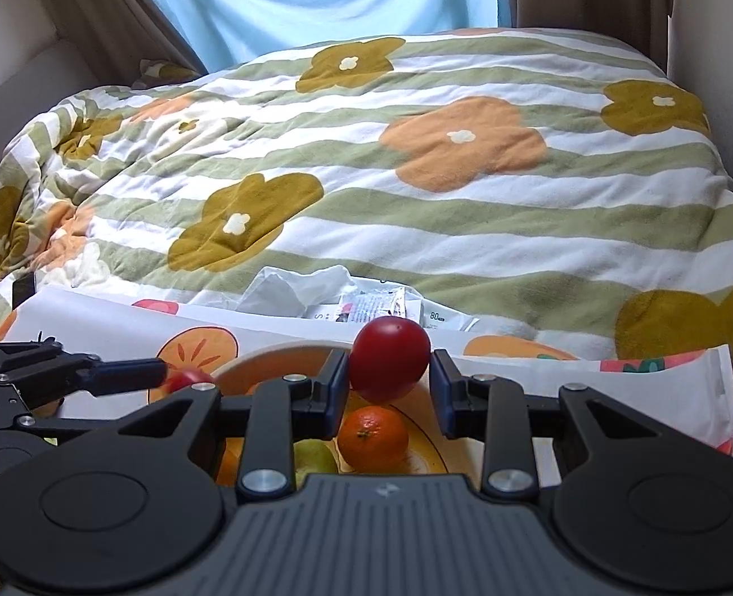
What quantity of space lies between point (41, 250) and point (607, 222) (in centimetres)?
123.0

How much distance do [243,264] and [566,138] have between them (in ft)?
1.83

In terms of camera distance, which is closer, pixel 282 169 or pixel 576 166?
pixel 576 166

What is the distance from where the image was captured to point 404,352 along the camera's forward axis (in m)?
0.14

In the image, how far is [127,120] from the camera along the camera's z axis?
105.8 centimetres

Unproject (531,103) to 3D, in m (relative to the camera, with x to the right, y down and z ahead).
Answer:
(0.309, -0.361, 0.683)

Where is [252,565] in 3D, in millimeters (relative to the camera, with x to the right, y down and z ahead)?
(-14, 34, 43)

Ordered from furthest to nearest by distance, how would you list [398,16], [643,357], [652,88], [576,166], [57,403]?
[398,16]
[652,88]
[576,166]
[643,357]
[57,403]

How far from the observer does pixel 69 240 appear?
84.7cm

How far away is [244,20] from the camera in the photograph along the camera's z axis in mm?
1250

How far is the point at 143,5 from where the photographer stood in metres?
1.13

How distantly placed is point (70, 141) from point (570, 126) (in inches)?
53.77

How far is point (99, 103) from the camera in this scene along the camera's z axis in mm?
1165

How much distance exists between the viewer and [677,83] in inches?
32.09

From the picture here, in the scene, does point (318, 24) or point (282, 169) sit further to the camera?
point (318, 24)

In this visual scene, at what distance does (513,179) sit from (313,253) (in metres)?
0.32

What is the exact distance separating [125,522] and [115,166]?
46.68 inches

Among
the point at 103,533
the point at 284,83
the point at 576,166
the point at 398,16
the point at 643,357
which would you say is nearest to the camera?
the point at 103,533

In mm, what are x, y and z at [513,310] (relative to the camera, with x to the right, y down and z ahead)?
(165, 16, 453)

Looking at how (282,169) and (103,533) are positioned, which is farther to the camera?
(282,169)

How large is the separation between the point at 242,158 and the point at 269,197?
0.20m

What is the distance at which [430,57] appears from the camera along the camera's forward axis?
2.788 ft

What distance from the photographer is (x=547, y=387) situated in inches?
8.93
